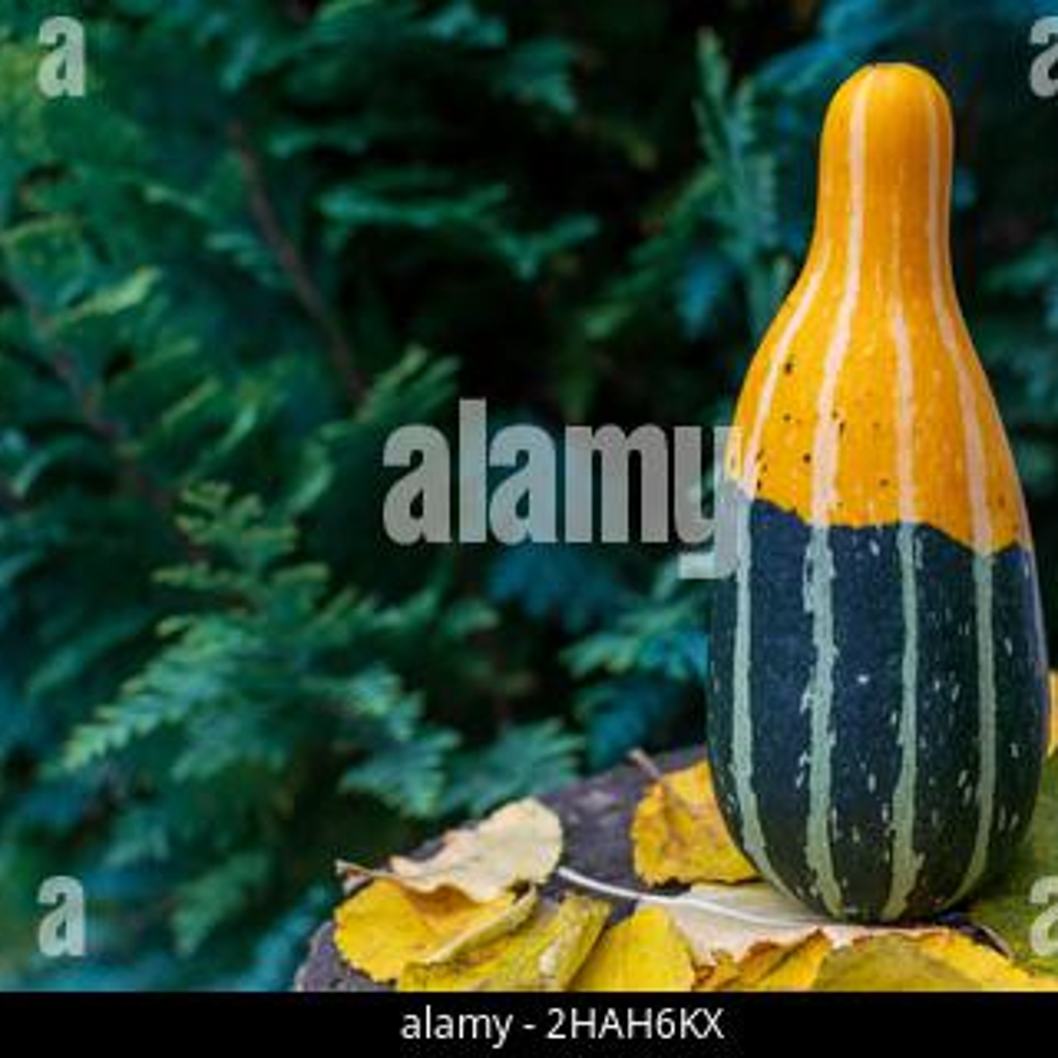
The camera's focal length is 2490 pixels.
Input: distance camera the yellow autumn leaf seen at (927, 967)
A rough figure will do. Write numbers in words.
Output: fifty-one centimetres
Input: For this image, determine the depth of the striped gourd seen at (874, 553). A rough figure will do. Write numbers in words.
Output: fifty-three centimetres
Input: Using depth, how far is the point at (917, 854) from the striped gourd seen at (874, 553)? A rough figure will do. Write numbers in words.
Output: seven centimetres
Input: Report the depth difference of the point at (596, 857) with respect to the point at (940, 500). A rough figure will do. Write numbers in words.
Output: nine centimetres
